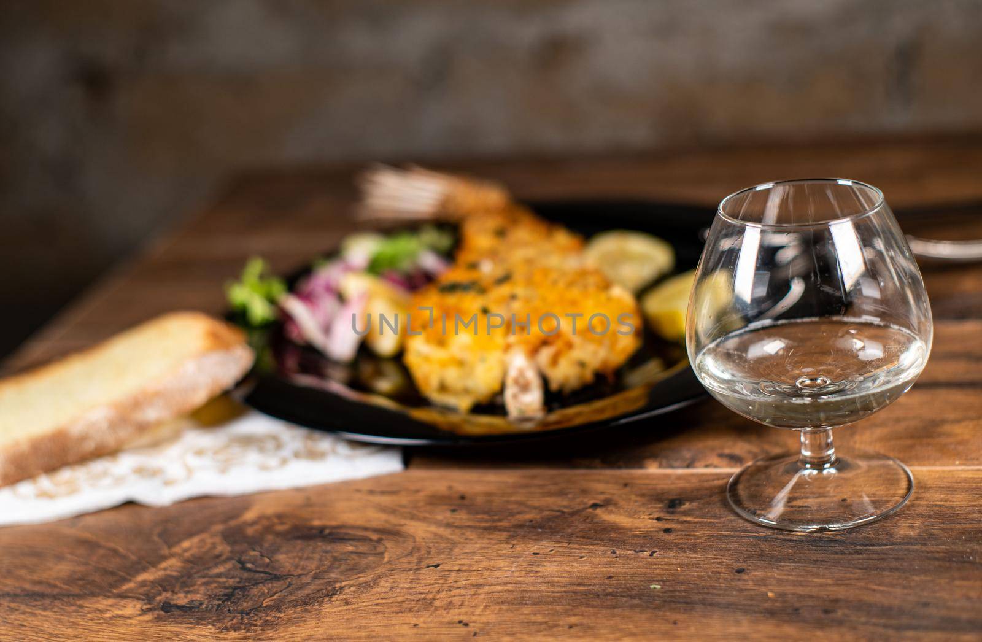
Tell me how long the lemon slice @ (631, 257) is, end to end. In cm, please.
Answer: 5.5
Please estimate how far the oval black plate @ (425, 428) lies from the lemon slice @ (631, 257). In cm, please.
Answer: 24.5
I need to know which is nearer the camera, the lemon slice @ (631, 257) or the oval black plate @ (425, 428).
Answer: oval black plate
